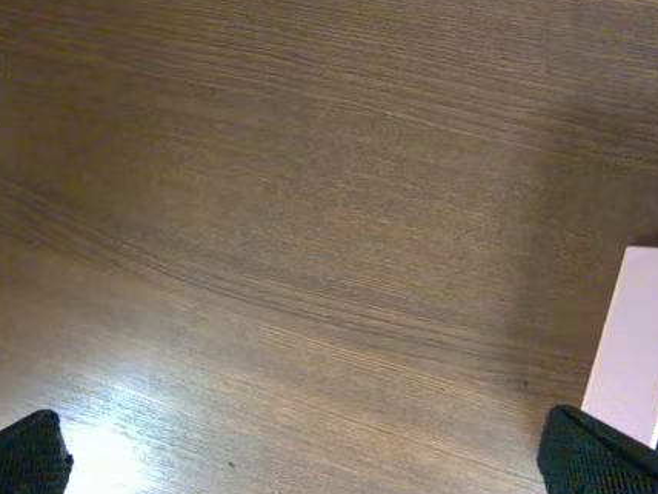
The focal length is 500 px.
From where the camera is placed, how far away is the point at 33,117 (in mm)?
443

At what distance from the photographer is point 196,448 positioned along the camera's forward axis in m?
0.418

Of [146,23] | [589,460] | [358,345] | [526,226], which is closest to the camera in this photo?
[589,460]

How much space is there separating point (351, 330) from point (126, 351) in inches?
7.90

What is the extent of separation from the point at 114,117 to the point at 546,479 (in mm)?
430

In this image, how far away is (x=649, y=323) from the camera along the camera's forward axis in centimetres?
28.6

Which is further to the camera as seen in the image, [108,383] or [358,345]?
[108,383]

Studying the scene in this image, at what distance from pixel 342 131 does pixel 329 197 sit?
51 mm

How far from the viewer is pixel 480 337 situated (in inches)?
14.57

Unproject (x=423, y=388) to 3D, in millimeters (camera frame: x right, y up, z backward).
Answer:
(71, -107, -379)

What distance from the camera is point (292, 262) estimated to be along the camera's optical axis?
0.397 metres

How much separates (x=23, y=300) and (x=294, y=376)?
0.874 feet

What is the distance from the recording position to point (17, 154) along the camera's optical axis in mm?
447

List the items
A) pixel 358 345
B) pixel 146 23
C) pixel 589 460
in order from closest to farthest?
pixel 589 460 → pixel 358 345 → pixel 146 23

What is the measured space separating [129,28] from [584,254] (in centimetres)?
40.3

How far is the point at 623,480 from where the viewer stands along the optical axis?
0.238 feet

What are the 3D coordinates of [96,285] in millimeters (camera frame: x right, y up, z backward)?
(-207, -34, -434)

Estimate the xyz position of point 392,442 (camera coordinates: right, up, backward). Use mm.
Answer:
(49, -151, -385)

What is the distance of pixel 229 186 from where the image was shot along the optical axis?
40.6 centimetres

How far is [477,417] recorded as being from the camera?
37.2cm

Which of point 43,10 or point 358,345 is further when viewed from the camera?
point 43,10

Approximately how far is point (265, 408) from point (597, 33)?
0.369m
